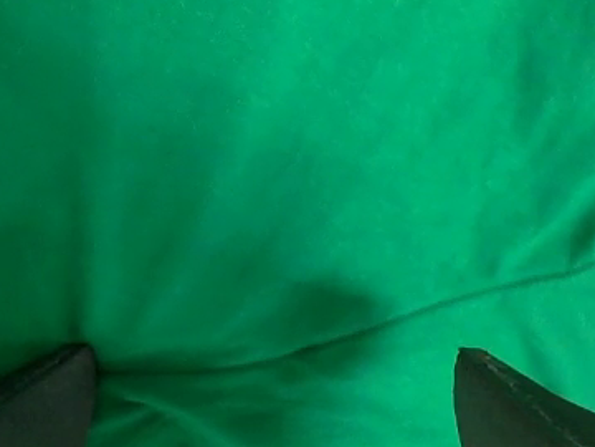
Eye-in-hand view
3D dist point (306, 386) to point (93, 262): 0.067 m
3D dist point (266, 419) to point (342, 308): 0.036 m
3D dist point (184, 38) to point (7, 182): 0.043 m
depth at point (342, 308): 0.163 m
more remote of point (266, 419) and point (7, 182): point (266, 419)
